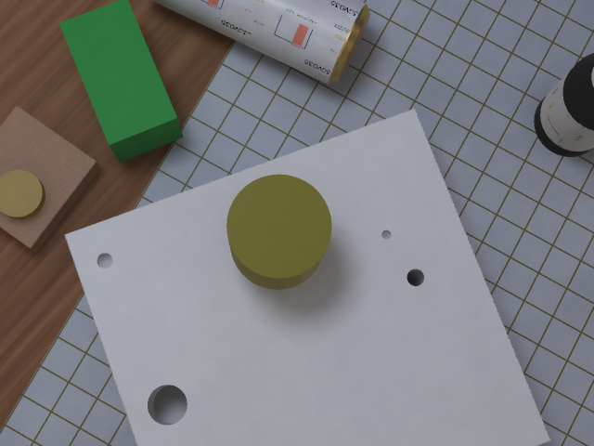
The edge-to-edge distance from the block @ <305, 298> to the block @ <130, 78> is 4 centimetres.
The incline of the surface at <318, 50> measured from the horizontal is 43 degrees.
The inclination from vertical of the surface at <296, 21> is 68 degrees.
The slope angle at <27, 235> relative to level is 0 degrees.
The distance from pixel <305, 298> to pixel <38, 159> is 18 centimetres.
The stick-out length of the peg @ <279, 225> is 6 centimetres.
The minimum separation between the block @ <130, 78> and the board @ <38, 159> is 1 centimetre.
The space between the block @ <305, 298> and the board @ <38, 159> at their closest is 2 centimetres.
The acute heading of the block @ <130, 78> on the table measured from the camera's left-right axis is 67 degrees.
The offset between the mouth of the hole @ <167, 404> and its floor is 3 centimetres.
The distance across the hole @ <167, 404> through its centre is 2 centimetres.
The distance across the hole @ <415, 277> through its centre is 1 centimetre.
